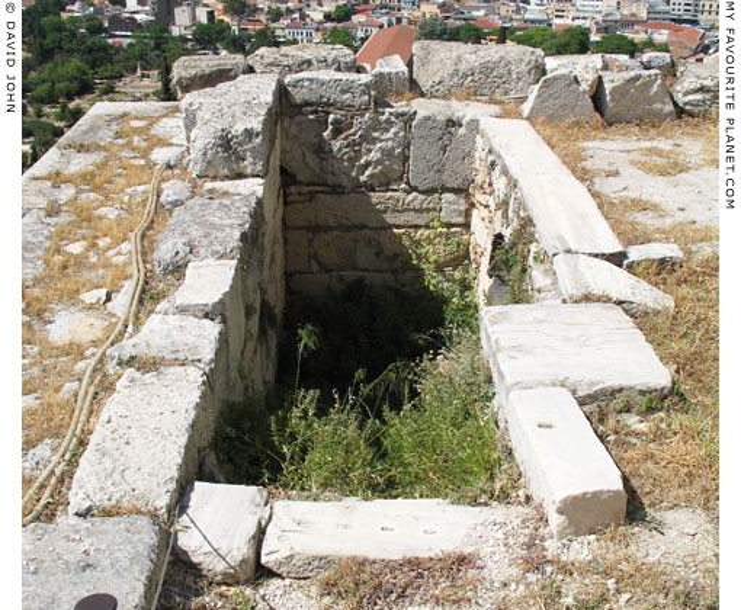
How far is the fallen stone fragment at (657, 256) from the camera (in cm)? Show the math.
Endpoints: (624, 257), (683, 252)
True size ≈ 33.5 cm
Apparent size = sqrt((683 - 624)^2 + (257 - 252)^2) = 59 px
Focal length ≈ 700 px
Depth = focal length * true size / apparent size = 700 * 33.5 / 59 = 397.5 cm
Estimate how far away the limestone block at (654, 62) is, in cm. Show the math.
Endpoints: (639, 59), (673, 62)
True size ≈ 36.7 cm
Apparent size = sqrt((673 - 639)^2 + (62 - 59)^2) = 34 px
Depth = focal length * true size / apparent size = 700 * 36.7 / 34 = 755.6 cm
